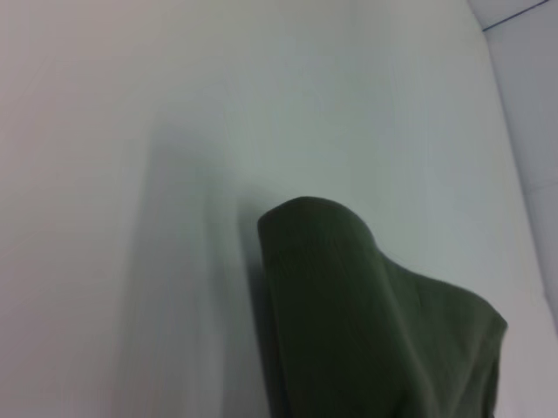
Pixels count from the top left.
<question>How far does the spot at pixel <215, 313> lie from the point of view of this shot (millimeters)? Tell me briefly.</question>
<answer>The estimated depth of the spot at pixel <215, 313> from the camera is 207 mm.</answer>
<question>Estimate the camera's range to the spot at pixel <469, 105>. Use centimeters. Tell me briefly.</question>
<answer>In this image, the depth of the spot at pixel <469, 105> is roughly 75.8 cm.</answer>
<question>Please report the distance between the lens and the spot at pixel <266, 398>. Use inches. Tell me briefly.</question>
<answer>From the lens, the spot at pixel <266, 398> is about 8.5 in away.</answer>
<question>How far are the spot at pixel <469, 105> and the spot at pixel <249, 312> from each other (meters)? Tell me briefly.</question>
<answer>From the spot at pixel <469, 105> to the spot at pixel <249, 312> it is 0.638 m.</answer>
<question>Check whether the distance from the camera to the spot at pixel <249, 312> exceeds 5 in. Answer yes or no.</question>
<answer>Yes</answer>
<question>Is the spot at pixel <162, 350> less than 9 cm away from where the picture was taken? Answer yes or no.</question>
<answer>No</answer>
